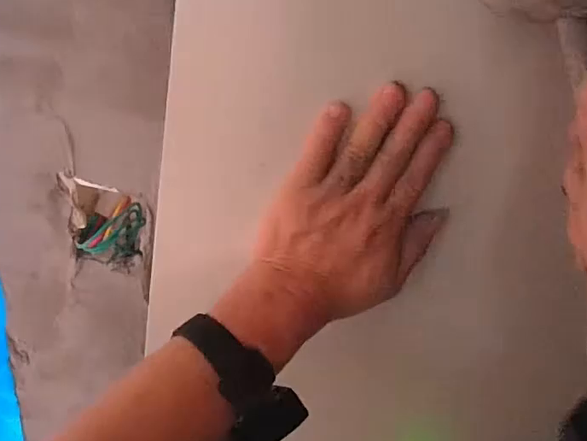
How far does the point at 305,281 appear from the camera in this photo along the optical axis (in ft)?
1.140

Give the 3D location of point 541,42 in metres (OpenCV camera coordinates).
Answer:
(0.174, -0.113, 0.313)

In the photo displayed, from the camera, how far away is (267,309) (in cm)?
34.4

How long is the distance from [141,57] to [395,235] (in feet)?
0.709

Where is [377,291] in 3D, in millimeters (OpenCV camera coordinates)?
(59, 48, 360)

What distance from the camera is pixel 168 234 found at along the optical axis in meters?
0.386

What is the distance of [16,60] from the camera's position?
35.4 centimetres

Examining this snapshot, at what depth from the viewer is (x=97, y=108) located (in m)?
0.370

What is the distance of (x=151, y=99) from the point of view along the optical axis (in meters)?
0.367

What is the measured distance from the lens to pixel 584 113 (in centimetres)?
23.0

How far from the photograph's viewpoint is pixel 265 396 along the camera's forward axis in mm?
326

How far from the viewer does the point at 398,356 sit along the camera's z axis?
428 mm

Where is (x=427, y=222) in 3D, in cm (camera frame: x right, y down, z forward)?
(9.5, 0.2, 36.1)
